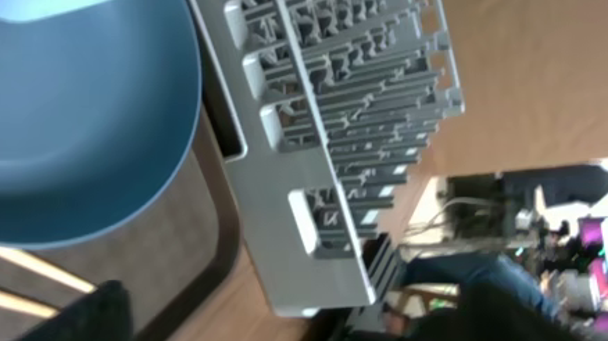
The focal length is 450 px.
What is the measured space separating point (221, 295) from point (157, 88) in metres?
0.17

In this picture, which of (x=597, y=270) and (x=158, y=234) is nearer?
(x=158, y=234)

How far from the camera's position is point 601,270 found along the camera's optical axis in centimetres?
255.7

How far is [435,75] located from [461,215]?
2919mm

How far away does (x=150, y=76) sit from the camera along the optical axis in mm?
289

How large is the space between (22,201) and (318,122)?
18.8 centimetres

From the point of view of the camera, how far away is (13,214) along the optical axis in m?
0.21

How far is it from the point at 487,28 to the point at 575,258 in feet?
6.67

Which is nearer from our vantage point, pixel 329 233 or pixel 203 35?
pixel 203 35

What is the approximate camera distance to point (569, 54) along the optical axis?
2.412 feet

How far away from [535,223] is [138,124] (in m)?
3.04

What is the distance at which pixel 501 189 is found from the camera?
332.4 centimetres

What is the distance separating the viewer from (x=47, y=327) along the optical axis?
0.07m

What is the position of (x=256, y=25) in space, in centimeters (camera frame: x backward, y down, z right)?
(-31.6, -10.4, -3.4)

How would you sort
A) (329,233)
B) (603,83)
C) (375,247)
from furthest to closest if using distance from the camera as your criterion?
(603,83), (375,247), (329,233)

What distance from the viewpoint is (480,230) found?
3.29m

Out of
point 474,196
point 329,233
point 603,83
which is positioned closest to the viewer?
point 329,233

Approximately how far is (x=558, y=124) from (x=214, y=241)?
688 millimetres

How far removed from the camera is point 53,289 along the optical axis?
24.6 centimetres

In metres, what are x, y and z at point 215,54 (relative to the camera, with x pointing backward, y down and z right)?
(-0.326, -0.085, -0.065)

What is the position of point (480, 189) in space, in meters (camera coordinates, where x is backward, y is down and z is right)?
(-3.385, 0.134, 1.308)

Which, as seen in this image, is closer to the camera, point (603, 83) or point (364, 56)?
point (364, 56)

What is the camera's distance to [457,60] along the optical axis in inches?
32.06
